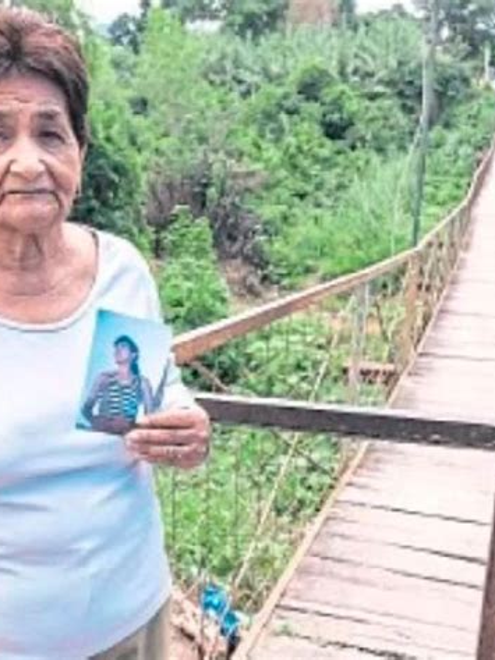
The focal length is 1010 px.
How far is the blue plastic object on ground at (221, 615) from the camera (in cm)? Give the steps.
Opposite edges: (202, 588), (239, 635)
Actual span: about 17.2 cm
Span in pixels = sqrt((239 - 202)^2 + (635 - 588)^2) = 60 px
Depth = focal length * actual span / span in pixels = 1010 * 17.2 / 60 = 289.5 cm
